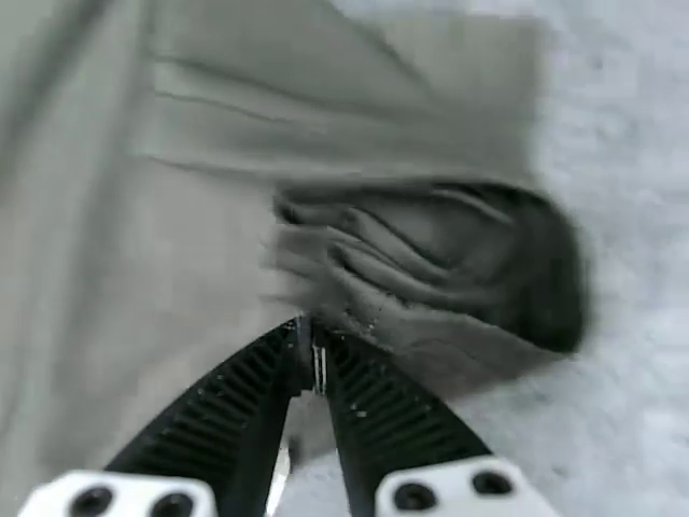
How far is the spot at pixel (x=638, y=213) away from the spot at pixel (x=187, y=450) in m? 0.140 metres
The spot at pixel (x=426, y=489) or the spot at pixel (x=318, y=115), farther from camera? the spot at pixel (x=318, y=115)
How far into the scene is the spot at pixel (x=282, y=65), counting from the camera in m? 0.138 metres
how far away is the spot at pixel (x=638, y=213) from the camera in this shot
[m] 0.147 metres
Can you tell if the spot at pixel (x=187, y=450) is closer to the camera than the spot at pixel (x=426, y=114)? Reply YES or NO. YES
So how far away from us is the spot at pixel (x=356, y=432) in this picture in m? 0.087 metres
Calculate the distance from the spot at pixel (x=318, y=115) to the spot at pixel (x=356, y=432). [m] 0.089 metres
